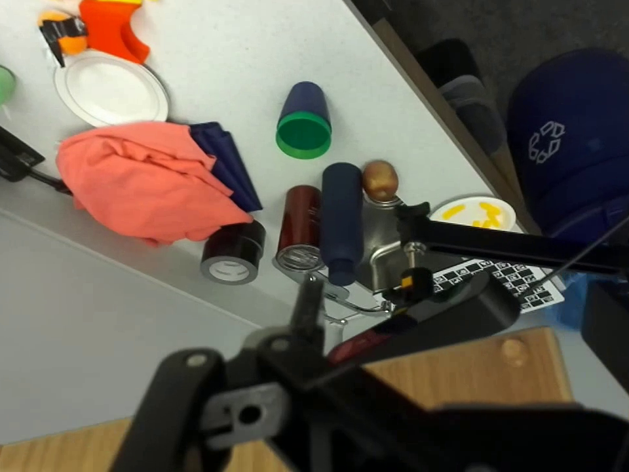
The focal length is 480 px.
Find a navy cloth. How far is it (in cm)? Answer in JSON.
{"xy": [213, 139], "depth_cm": 77.7}
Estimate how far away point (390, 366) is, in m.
0.26
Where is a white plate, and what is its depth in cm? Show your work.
Position in the image: (111, 90)
Edges: (58, 91), (159, 82)
Size in the image = √((159 − 58)² + (91 − 82)²) = 101 px
Actual size ≈ 14.9 cm
Depth = focal length × actual size / size in the image = 480 × 14.9 / 101 = 70.8 cm
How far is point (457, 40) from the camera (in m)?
1.62
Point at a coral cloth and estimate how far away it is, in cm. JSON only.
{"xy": [135, 168], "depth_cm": 77.4}
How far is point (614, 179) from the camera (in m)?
1.33
